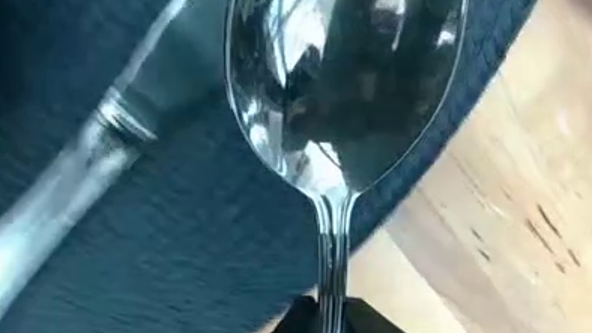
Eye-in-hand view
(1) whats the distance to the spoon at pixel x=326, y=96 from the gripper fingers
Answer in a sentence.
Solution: The spoon at pixel x=326, y=96 sits 4.8 centimeters from the gripper's fingertips.
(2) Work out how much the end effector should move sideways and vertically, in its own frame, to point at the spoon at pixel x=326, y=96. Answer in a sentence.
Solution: In the gripper's frame, pointing the fingers straight at the spoon at pixel x=326, y=96 calls for a shift of 0.1 centimeters to the left and 4.7 centimeters up.
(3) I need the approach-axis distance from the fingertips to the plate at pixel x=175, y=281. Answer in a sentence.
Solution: For the fingertips to be even with the plate at pixel x=175, y=281, the arm must advance 1.7 centimeters.
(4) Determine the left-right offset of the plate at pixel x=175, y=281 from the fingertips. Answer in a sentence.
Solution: I need to move sideways to line up with the plate at pixel x=175, y=281, and the move is 3.8 centimeters to the left.
